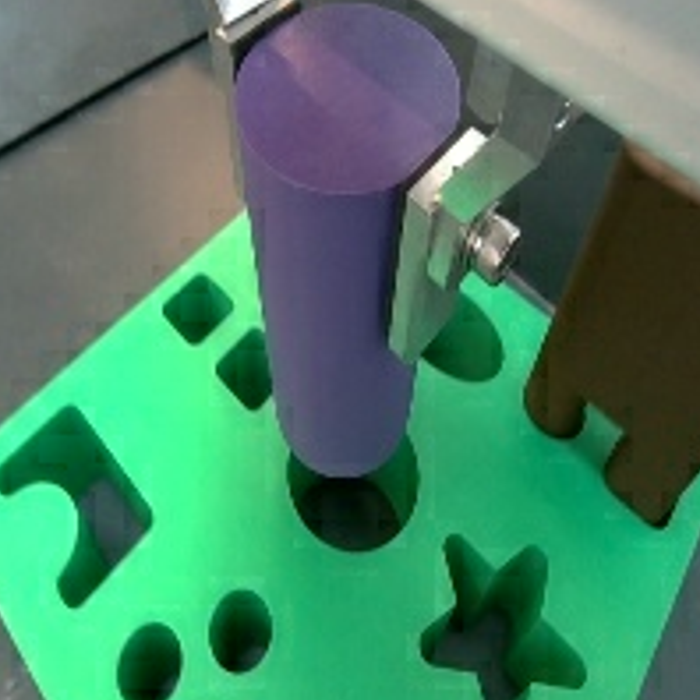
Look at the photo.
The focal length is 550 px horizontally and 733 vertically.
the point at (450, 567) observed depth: 224 mm
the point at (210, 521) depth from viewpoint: 208 mm
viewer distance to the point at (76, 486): 252 mm
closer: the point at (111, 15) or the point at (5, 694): the point at (5, 694)
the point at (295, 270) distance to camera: 127 mm
